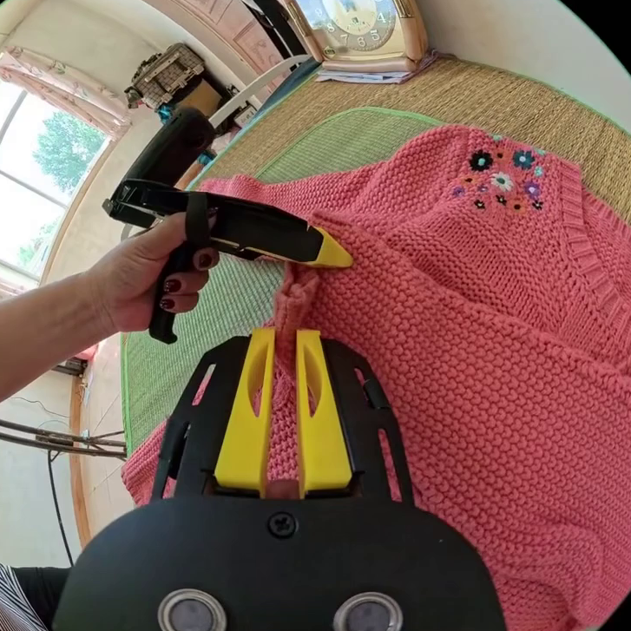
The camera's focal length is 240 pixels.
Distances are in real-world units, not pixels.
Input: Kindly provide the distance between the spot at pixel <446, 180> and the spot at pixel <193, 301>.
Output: Around 23.4 cm.
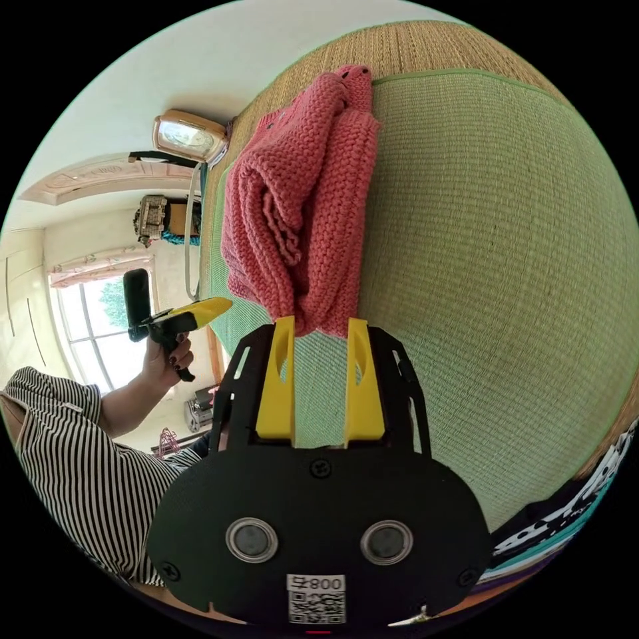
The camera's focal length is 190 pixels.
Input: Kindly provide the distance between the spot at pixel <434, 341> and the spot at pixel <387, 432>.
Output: Around 12.0 cm.
